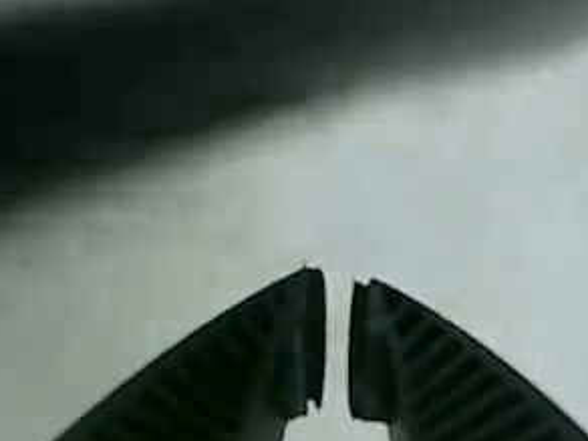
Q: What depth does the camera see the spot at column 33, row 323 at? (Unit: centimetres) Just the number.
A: 17.6
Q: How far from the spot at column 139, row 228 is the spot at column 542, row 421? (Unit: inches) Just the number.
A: 3.3
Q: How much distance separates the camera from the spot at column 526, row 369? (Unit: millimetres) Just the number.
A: 172
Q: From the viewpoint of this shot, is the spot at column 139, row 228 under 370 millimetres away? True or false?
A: true
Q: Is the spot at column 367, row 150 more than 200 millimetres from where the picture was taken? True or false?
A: false
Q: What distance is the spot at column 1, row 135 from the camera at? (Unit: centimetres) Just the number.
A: 15.3
